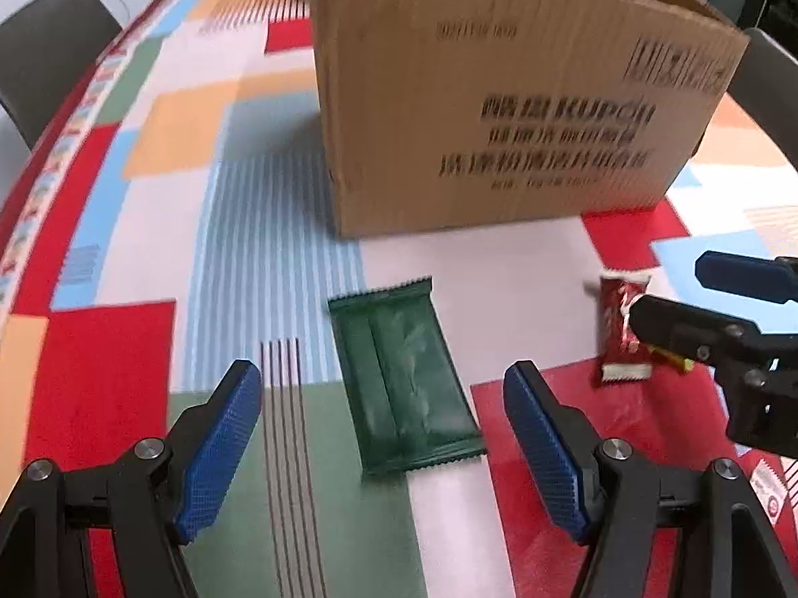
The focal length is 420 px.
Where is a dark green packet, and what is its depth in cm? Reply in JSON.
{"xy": [411, 414], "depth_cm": 17.2}
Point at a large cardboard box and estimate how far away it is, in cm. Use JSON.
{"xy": [497, 73], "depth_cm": 15.5}
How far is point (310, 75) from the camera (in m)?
0.355
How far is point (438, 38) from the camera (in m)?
0.139
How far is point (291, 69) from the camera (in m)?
0.363
